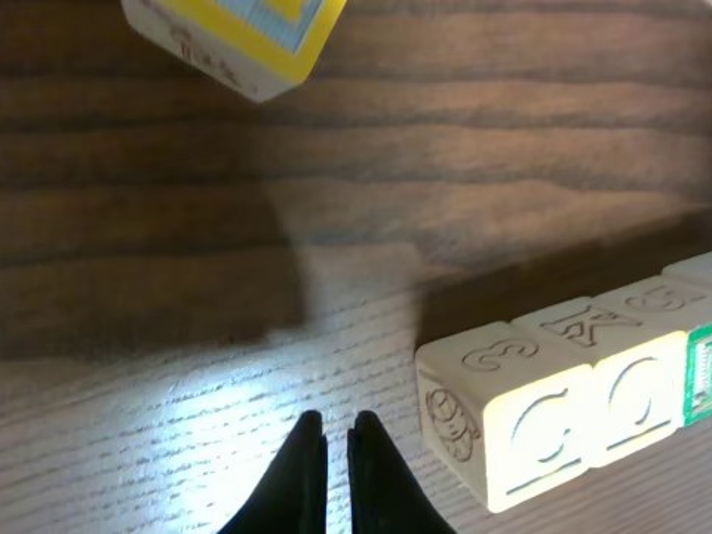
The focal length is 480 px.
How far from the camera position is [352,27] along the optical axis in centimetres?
10.4

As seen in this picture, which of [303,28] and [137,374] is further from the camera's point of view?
[137,374]

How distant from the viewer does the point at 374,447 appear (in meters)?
0.076

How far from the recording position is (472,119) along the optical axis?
120mm

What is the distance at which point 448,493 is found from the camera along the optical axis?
5.70 inches

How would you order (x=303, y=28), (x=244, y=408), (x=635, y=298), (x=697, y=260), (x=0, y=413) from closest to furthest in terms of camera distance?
(x=303, y=28)
(x=0, y=413)
(x=244, y=408)
(x=635, y=298)
(x=697, y=260)

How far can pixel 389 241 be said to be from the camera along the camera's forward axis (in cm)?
11.9

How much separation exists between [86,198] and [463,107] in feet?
0.285

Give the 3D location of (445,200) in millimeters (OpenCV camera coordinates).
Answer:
(22, -17, 122)

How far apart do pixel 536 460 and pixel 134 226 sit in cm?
10.0

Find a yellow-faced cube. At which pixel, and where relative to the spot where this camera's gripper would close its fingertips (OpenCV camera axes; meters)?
(242, 37), offset (-0.011, -0.067, -0.027)

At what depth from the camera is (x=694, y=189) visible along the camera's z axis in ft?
0.513

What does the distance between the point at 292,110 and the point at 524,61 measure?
0.202 feet

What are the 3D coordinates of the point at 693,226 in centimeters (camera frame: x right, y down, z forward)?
(10.9, -1.3, 16.0)

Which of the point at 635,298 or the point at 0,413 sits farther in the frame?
the point at 635,298

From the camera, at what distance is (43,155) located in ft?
0.284

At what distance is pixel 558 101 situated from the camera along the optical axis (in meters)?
0.129

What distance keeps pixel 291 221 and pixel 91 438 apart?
64 millimetres
